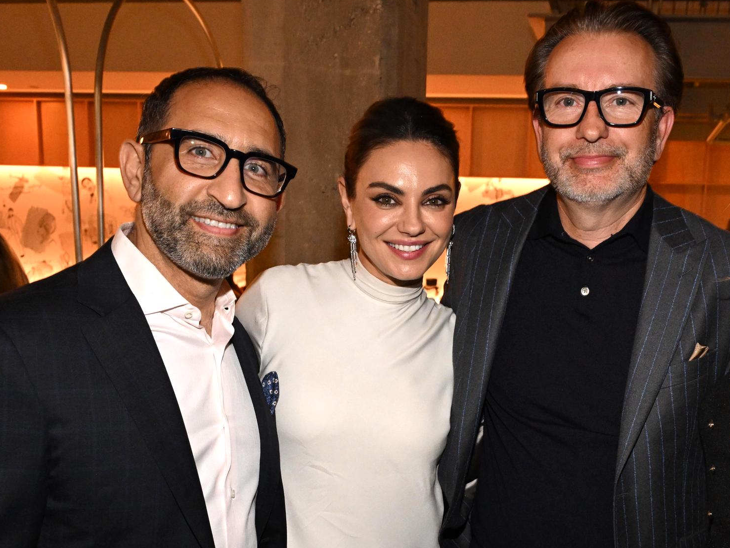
- Give the depth of the pink dress shirt at (x=211, y=441) relative to the camera.
- It's roughly 935 millimeters from the lens.
- nearer the camera? the man's black-framed eyeglasses at (x=220, y=156) or the black polo shirt at (x=560, y=418)
- Going with the man's black-framed eyeglasses.
- Measure how far the pinstripe suit jacket at (x=645, y=416) and the pink dress shirt at (x=211, y=441) are from each other.
- Looks like 491 millimeters.
